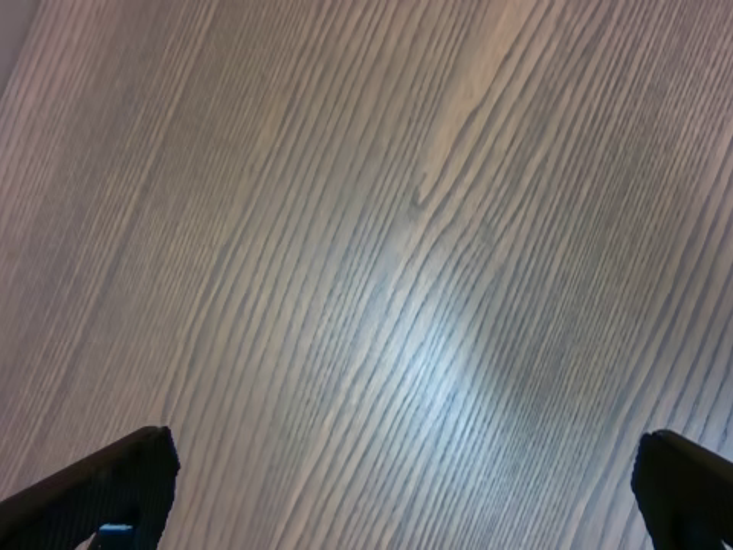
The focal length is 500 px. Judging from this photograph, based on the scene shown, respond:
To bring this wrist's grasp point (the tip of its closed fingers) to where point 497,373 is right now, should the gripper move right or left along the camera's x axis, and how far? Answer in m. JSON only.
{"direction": "right", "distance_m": 0.075}

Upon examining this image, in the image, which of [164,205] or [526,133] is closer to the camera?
[526,133]

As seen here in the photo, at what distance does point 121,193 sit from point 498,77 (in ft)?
0.98

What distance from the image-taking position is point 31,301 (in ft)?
1.38

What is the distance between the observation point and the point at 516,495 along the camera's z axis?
29.5cm

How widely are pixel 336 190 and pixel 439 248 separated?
0.08m

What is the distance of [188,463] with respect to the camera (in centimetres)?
36.4

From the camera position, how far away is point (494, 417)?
0.30 metres

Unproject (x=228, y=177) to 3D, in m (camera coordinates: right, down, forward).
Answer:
(-0.101, -0.072, 0.375)

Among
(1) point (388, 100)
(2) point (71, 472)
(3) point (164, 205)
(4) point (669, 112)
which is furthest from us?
(3) point (164, 205)

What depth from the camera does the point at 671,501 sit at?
7.9 cm

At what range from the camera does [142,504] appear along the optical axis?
87mm

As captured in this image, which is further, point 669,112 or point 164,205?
point 164,205

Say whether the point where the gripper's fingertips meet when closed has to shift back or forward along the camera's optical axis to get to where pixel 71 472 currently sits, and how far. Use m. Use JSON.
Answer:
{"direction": "back", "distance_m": 0.020}

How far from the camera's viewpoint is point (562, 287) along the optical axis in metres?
0.30

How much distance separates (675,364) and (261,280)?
27.2 centimetres

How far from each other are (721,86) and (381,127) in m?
0.21

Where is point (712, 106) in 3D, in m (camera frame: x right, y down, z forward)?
(0.208, -0.102, 0.280)

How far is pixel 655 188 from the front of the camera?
286 mm

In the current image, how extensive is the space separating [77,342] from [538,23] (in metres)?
0.41

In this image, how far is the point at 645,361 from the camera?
0.28 meters

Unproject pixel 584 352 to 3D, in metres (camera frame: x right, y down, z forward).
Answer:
(0.132, 0.047, 0.291)

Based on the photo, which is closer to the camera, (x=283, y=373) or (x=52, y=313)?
(x=283, y=373)

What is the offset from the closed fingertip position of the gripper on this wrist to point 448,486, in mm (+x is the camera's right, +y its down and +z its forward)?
(45, 98, 213)

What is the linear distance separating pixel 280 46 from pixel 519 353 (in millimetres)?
279

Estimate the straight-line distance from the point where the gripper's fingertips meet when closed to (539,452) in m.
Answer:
0.23

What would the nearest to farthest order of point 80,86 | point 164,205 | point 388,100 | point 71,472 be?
point 71,472 < point 388,100 < point 164,205 < point 80,86
